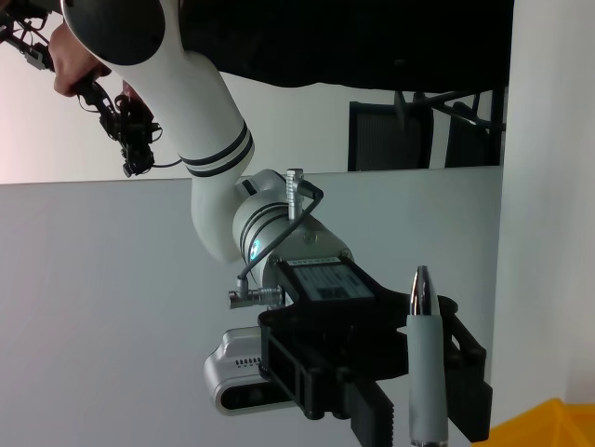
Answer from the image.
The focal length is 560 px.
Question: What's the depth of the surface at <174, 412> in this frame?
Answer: roughly 78.5 cm

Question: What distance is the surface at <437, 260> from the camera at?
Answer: roughly 74.8 cm

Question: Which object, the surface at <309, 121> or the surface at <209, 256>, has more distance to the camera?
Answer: the surface at <309, 121>

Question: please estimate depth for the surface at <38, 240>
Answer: roughly 76.0 cm

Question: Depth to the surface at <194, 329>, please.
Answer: roughly 76.9 cm

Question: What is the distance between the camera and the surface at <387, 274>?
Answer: roughly 75.1 cm

